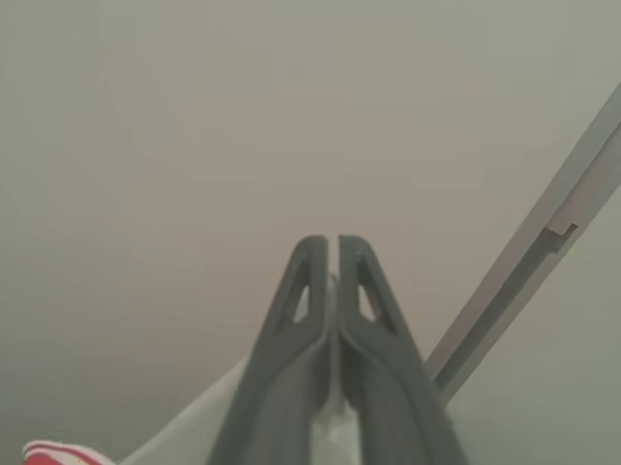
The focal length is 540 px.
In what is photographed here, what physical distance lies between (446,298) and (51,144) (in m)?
0.355

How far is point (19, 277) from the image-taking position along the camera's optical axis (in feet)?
1.338

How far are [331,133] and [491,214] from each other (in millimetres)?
166

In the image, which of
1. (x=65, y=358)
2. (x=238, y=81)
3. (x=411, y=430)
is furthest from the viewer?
(x=65, y=358)

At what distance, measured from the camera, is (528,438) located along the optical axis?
668 mm

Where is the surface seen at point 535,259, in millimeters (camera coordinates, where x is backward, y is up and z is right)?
(-504, -26, 215)

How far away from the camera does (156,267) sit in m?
0.424

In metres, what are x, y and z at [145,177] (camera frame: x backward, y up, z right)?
(-0.380, 0.039, -0.115)

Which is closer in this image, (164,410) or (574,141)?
(574,141)

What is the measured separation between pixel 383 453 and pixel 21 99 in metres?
0.348

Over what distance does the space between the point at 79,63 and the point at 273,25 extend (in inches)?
4.80

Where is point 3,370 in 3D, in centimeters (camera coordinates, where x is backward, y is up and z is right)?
(-45.2, -11.3, -25.1)

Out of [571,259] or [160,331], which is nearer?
[160,331]

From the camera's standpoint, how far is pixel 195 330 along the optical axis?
464 millimetres

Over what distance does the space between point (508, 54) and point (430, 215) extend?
14.1cm

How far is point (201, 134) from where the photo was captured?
37.0cm

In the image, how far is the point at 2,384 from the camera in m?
0.459

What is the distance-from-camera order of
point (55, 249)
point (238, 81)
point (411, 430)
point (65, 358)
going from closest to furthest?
point (411, 430) → point (238, 81) → point (55, 249) → point (65, 358)

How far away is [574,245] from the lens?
501 mm

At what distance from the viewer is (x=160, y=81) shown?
0.346 meters

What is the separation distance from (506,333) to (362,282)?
20.08 inches

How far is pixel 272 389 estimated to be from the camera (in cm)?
7.2

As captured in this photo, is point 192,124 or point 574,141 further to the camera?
point 574,141
